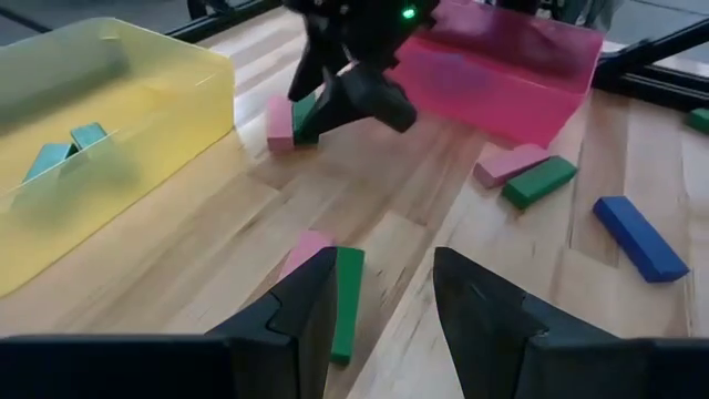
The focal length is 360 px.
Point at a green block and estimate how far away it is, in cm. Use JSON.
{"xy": [550, 175], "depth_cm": 32.4}
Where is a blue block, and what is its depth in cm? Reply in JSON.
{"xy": [660, 266], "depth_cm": 26.0}
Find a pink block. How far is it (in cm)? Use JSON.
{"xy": [495, 170], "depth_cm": 32.6}
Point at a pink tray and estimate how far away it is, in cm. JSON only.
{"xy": [483, 72], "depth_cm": 34.2}
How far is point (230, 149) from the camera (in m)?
0.346
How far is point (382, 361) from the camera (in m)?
0.218
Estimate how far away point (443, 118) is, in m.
0.403
